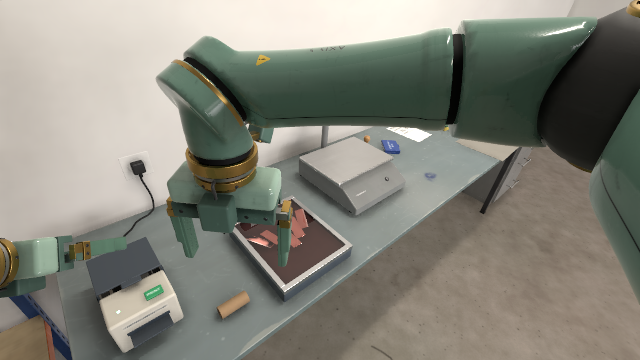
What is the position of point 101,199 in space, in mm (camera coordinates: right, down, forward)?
(-674, 60, 908)

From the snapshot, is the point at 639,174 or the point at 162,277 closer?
the point at 639,174

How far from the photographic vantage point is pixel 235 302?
72.5cm

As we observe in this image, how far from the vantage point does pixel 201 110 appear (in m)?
0.225

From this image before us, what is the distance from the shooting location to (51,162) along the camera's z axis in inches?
30.72

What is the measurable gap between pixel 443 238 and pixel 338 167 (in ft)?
4.316

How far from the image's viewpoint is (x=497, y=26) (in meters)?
0.171

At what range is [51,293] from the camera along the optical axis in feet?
3.089

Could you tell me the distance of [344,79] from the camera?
7.93 inches

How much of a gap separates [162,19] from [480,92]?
2.938 ft

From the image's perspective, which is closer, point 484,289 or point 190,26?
point 190,26

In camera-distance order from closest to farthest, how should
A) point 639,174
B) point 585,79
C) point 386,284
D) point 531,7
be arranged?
1. point 639,174
2. point 585,79
3. point 386,284
4. point 531,7

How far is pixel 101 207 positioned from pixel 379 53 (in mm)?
1035

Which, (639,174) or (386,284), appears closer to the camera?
(639,174)

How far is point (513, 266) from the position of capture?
1.896 m

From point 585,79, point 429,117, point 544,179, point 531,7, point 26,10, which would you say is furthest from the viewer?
point 544,179

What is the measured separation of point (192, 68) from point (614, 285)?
260.7cm

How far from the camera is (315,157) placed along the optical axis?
1168mm

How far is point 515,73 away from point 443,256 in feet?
6.495

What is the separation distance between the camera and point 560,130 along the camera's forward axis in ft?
0.541

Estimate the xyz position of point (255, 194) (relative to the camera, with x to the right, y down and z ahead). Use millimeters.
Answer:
(-65, 15, 297)

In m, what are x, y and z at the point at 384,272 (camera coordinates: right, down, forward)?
(0.393, 0.563, 1.792)

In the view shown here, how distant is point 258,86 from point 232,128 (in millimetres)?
49
